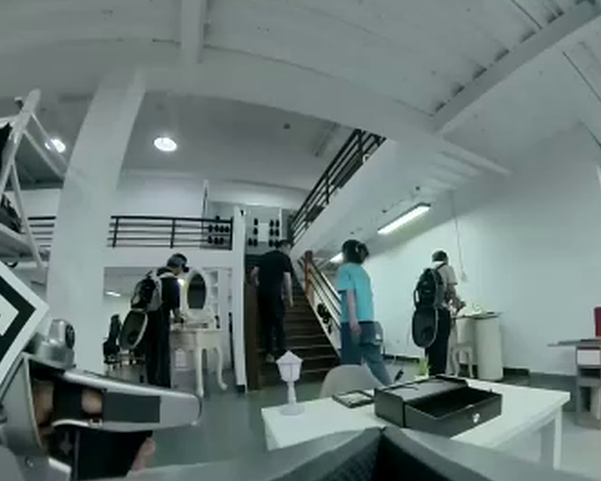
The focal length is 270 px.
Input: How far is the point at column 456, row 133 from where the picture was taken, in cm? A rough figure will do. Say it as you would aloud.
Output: two hundred fifty-two centimetres
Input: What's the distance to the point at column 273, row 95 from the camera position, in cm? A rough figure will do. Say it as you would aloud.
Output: two hundred ten centimetres
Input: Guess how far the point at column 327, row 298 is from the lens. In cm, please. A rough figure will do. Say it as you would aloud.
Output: four hundred ninety-seven centimetres
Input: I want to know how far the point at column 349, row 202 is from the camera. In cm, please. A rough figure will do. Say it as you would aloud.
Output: four hundred sixteen centimetres
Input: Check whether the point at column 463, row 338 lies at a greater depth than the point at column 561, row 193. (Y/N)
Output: Y
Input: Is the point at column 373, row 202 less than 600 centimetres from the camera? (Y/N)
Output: Y
